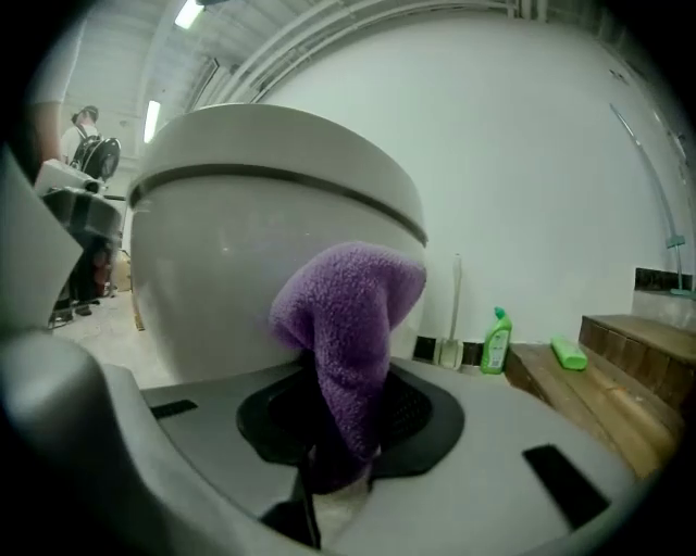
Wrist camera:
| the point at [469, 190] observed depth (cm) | 48.2 |
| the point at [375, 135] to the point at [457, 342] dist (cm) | 95.6 |
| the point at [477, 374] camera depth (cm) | 44.5 |
